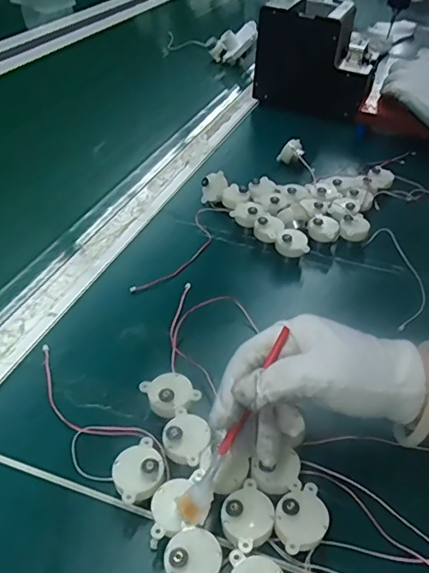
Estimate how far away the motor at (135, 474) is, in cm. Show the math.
Edge pixels: (114, 485), (162, 458)
Actual span ~ 3.6 cm
Span in pixels = sqrt((162 - 114)**2 + (485 - 458)**2) = 55 px
Focal length ~ 510 px
Depth = focal length * actual span / span in pixels = 510 * 3.6 / 55 = 33.4 cm
